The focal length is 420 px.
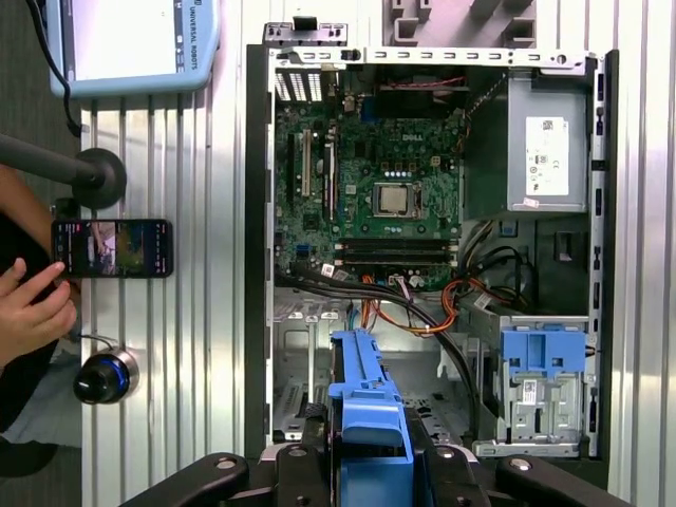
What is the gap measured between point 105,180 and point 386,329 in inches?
17.01

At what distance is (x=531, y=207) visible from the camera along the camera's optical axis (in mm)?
414

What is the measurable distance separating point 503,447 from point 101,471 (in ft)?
1.769

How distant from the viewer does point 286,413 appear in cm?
46.1

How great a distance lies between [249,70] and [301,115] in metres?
0.160

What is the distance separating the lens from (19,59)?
4.550 feet

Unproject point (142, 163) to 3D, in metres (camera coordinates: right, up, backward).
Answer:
(-0.270, 0.131, -0.571)

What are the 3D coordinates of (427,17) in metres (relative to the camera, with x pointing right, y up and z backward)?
(0.119, 0.322, -0.553)

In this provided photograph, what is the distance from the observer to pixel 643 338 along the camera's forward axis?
1.897 feet

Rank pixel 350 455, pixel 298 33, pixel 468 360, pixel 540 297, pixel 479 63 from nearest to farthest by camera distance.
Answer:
pixel 350 455
pixel 479 63
pixel 298 33
pixel 468 360
pixel 540 297

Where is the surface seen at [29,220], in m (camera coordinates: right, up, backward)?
(-0.550, 0.068, -0.734)

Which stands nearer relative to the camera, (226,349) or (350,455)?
(350,455)

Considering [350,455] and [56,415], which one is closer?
[350,455]

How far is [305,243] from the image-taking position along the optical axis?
0.553 meters

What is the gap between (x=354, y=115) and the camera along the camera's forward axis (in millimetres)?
550

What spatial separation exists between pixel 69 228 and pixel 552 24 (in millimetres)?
717

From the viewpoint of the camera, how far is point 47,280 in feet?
1.729

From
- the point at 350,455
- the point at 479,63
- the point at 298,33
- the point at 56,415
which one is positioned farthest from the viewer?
the point at 56,415

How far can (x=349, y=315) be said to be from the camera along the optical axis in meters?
0.517

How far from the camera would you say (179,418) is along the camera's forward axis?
0.582m

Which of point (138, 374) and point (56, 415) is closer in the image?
point (138, 374)

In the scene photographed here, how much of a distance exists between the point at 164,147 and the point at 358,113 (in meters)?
0.269

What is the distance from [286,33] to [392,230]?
263 mm
